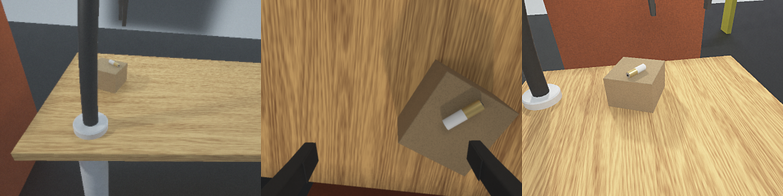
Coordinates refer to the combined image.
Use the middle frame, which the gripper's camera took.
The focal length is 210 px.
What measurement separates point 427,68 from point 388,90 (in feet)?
0.226

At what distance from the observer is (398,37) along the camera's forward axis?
307 mm

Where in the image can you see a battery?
[463,114]

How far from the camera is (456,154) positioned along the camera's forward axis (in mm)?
287

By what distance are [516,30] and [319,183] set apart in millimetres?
818

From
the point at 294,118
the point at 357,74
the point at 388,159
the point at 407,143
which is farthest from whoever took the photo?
the point at 388,159

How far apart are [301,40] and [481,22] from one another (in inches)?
10.34

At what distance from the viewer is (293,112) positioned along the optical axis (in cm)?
35.2

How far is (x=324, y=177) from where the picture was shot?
400 millimetres

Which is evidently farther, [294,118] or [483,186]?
[483,186]

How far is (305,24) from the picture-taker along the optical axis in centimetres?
30.2

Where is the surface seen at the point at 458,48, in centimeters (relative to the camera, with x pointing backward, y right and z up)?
(-31.1, 9.9, 7.3)

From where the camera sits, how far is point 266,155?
0.384m

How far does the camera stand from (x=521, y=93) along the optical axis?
1.098ft

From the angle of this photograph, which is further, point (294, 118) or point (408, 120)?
point (294, 118)

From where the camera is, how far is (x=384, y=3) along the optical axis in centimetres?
29.1

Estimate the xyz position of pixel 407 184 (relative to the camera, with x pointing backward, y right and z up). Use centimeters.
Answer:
(-40.3, 3.2, -16.7)

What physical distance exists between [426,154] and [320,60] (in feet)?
0.686

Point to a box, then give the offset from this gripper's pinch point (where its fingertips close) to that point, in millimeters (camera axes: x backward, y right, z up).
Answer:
(443, 103), offset (-127, 63, 27)
